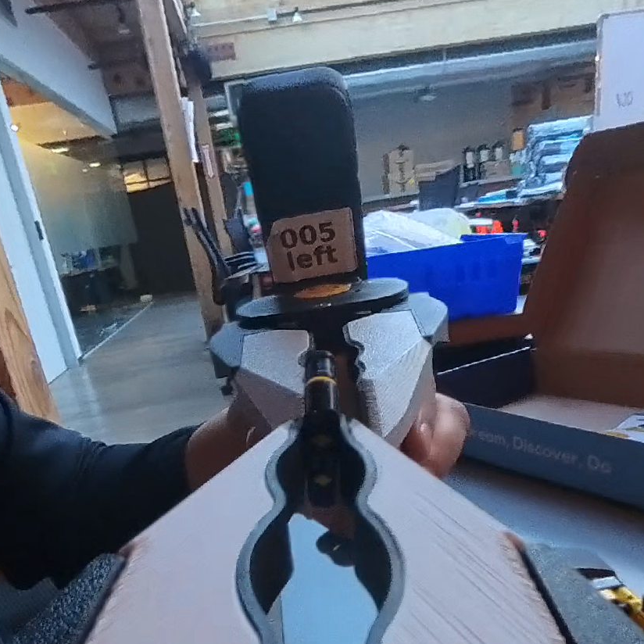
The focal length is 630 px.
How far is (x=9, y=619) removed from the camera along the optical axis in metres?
0.425

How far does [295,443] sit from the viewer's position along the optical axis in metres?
0.124

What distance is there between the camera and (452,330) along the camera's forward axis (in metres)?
0.903

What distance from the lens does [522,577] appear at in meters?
0.084
